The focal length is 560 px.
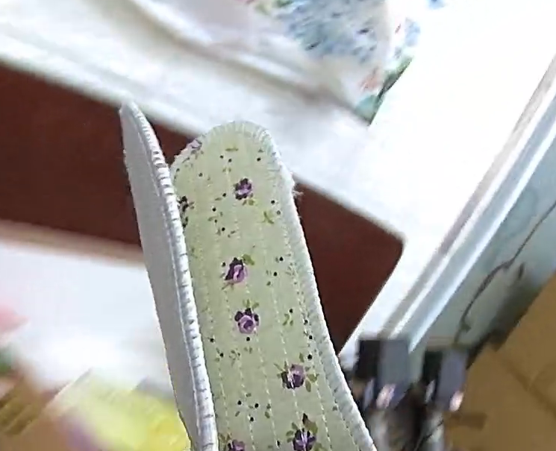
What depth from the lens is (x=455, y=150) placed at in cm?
87.3

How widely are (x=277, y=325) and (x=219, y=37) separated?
36.4cm

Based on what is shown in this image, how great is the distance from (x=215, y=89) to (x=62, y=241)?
0.650 feet

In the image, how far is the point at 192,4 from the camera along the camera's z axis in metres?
0.422

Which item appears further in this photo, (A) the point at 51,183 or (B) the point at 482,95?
(B) the point at 482,95

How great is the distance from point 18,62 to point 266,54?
222 millimetres

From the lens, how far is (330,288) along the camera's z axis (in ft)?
2.465

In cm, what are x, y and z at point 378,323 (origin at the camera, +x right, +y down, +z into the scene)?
(18.6, 17.7, 100.9)

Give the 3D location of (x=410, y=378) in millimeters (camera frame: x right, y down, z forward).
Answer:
(161, 177, 637)

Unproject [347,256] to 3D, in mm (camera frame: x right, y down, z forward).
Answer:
(92, 40, 737)

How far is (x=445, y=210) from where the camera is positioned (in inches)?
37.80

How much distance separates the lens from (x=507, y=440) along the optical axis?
131.3cm

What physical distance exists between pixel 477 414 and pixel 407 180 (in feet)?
2.831

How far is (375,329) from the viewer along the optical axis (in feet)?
3.321

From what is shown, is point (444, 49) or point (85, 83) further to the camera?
point (444, 49)

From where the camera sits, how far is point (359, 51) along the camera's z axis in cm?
51.3

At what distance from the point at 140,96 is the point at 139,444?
0.286 metres

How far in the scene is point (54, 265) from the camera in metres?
0.441

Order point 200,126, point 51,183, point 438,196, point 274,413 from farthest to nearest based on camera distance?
point 438,196
point 200,126
point 51,183
point 274,413

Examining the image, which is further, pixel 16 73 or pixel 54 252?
pixel 54 252

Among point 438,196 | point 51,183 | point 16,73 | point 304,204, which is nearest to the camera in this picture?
point 16,73

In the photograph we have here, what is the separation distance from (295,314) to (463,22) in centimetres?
69.2

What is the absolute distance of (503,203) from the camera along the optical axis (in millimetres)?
1027
